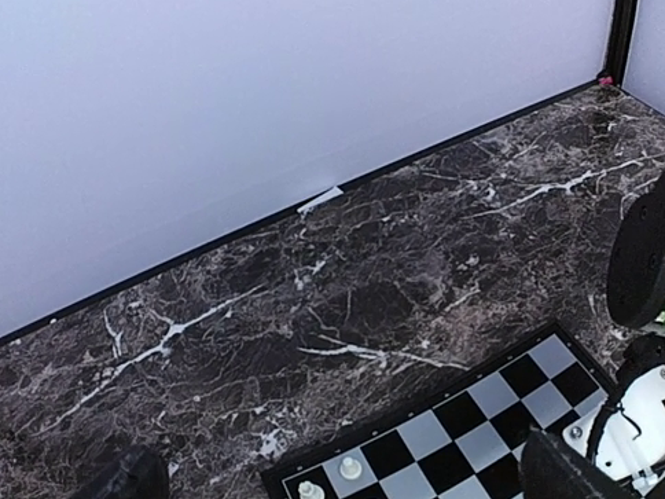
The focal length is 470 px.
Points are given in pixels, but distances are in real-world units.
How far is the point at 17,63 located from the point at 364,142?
40.3 centimetres

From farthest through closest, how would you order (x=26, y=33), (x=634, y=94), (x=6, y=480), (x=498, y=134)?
(x=634, y=94)
(x=498, y=134)
(x=6, y=480)
(x=26, y=33)

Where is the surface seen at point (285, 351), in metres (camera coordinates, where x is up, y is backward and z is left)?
(-0.093, -0.426, 0.043)

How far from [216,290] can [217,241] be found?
0.300ft

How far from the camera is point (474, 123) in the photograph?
0.640 metres

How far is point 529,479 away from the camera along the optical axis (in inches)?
3.52

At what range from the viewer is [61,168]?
1.359 feet

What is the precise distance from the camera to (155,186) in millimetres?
480

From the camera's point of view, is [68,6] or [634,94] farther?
[634,94]

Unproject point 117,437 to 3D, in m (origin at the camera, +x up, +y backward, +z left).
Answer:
(-0.175, -0.380, 0.196)

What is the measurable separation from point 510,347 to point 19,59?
49.9cm

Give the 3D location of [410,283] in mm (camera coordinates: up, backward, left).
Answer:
(-34, -458, -76)

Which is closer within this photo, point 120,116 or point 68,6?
point 68,6

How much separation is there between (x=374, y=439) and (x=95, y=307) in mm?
344

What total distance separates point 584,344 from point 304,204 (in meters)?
0.354

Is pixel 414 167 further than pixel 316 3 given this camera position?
Yes

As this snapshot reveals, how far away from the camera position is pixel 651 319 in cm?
15.1

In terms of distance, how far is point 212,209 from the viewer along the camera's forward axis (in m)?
0.531

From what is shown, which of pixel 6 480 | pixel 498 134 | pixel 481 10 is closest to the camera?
pixel 6 480

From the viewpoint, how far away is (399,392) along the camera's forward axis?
0.383 metres

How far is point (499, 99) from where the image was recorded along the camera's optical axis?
634 millimetres

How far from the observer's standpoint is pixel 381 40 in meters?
0.491

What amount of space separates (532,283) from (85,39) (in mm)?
480
